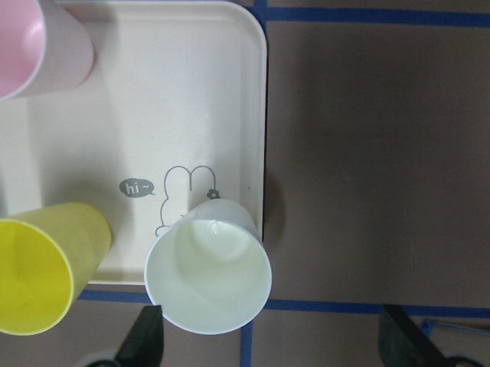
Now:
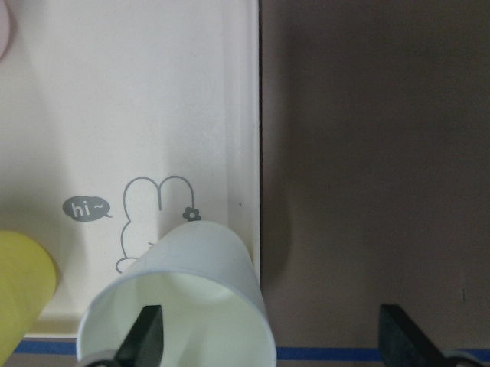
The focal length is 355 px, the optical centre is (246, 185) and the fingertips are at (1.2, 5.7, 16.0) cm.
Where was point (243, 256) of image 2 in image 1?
[251, 224]
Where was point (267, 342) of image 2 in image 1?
[268, 276]
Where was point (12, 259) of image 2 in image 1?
[90, 221]
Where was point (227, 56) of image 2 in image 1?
[243, 84]
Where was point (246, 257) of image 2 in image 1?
[253, 225]
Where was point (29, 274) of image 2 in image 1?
[100, 233]
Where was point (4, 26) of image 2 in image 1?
[89, 57]
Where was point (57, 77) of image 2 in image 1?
[122, 94]
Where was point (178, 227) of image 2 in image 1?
[202, 203]
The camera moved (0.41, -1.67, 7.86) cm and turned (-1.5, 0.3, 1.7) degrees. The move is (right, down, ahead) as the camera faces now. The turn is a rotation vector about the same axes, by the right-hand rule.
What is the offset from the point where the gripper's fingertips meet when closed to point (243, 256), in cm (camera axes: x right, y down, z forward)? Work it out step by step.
Match in image 1: (251, 224)
Lens distortion: small
Corrected for the turn = (251, 224) rotated by (1.5, -0.3, -1.7) degrees = (250, 214)
Shift in y = 214 - 256 = -42 px
Pixels from centre = 214 - 185 = 29 px
Depth = (focal length · move down - pixels from centre · move ahead) / shift = (355 · (-1.67) - 29 · 7.86) / (-42) = (-592.85 - 227.94) / (-42) = -820.79 / (-42) = 19.5 cm
Right of the camera = (x - centre x) · depth / focal length = (243 - 246) · 19.5 / 355 = -0.2 cm
Down from the camera = (y - centre y) · depth / focal length = (256 - 185) · 19.5 / 355 = 3.9 cm
From the fingertips = (right, down, depth) - fingertips = (-0.2, 3.9, 19.5) - (1.2, 5.7, 16.0) = (-1.4, -1.8, 3.5) cm
Between the fingers? no
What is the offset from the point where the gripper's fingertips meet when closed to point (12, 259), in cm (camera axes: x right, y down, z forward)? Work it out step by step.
Match in image 1: (90, 221)
Lens distortion: small
Corrected for the turn = (90, 221) rotated by (1.5, -0.3, -1.7) degrees = (89, 216)
Shift in x = 89 - 12 = 77 px
Pixels from centre = 89 - 246 = -157 px
Depth = (focal length · move right - pixels from centre · move ahead) / shift = (355 · 0.41 - (-157) · 7.86) / 77 = (145.55 - (-1234.02)) / 77 = 1379.57 / 77 = 17.9 cm
Right of the camera = (x - centre x) · depth / focal length = (12 - 246) · 17.9 / 355 = -11.8 cm
Down from the camera = (y - centre y) · depth / focal length = (259 - 185) · 17.9 / 355 = 3.7 cm
From the fingertips = (right, down, depth) - fingertips = (-11.8, 3.7, 17.9) - (1.2, 5.7, 16.0) = (-13.0, -2.0, 1.9) cm
Between the fingers? no
